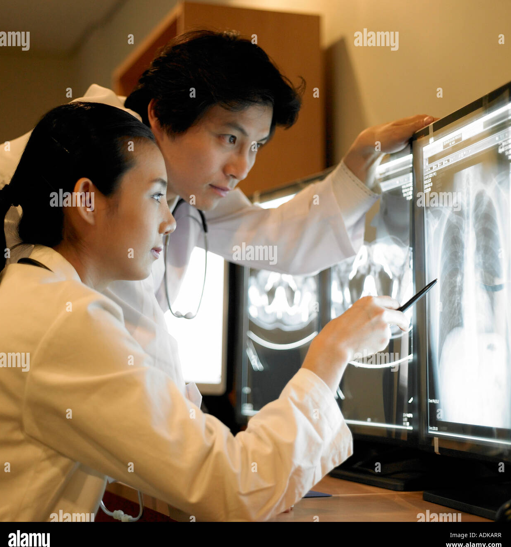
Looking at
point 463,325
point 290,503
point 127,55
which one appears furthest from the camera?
point 127,55

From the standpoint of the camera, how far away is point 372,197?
1.27 metres

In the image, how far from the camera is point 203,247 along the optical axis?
1.66 metres

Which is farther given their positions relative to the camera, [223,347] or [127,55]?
[127,55]

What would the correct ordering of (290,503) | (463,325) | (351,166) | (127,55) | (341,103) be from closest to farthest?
(290,503), (463,325), (351,166), (341,103), (127,55)

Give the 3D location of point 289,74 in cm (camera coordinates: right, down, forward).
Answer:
(9, -55, 173)

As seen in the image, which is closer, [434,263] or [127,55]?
[434,263]

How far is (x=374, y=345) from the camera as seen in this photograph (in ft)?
2.93

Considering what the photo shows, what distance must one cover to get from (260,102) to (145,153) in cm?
40

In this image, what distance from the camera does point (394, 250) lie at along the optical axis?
1182 millimetres

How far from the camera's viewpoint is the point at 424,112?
138cm

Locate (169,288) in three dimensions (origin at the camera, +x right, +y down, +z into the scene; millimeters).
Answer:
(-210, 37, 1536)

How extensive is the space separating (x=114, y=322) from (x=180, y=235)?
767 millimetres

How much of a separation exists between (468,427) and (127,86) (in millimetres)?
1966

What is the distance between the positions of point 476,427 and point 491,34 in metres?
0.74

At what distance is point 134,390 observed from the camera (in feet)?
2.34

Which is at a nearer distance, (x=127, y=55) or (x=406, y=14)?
(x=406, y=14)

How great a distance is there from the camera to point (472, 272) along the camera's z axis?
3.02 feet

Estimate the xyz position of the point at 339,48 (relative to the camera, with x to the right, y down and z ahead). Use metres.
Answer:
(0.23, -0.62, 1.74)

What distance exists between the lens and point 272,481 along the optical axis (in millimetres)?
727

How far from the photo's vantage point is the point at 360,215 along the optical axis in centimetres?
132

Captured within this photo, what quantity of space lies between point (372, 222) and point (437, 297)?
0.31 meters

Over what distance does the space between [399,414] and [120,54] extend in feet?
8.86
